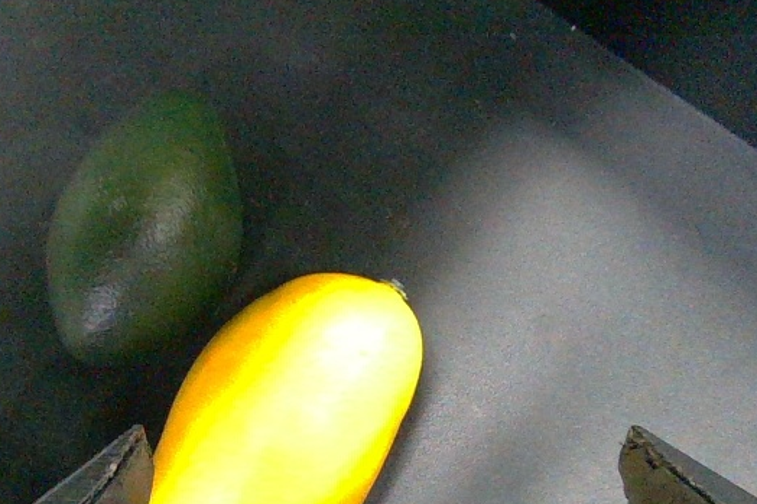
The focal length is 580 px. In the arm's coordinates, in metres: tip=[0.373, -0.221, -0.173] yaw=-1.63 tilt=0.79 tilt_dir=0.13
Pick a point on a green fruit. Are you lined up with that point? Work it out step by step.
Green fruit: pixel (143, 246)
Where the gripper would land if lowered vertically: (394, 448)
Gap right in the picture ≈ -0.070 m
Gap up in the picture ≈ 0.056 m
Picture right, in the arm's axes = (cos(yaw), sin(yaw)) = (cos(-1.63), sin(-1.63)) = (-0.059, -0.998)
Picture up, in the arm's axes = (-sin(yaw), cos(yaw)) = (0.998, -0.059)
Move = gap right × picture right + gap up × picture up = -0.070 × (-0.059, -0.998) + 0.056 × (0.998, -0.059) = (0.060, 0.067) m
Target = tip + move = (0.373, -0.221) + (0.060, 0.067) = (0.433, -0.154) m
Length of the move = √(0.060² + 0.067²) = 0.090 m
Lined up (within 0.02 m)? 0.090 ≥ 0.02, so no
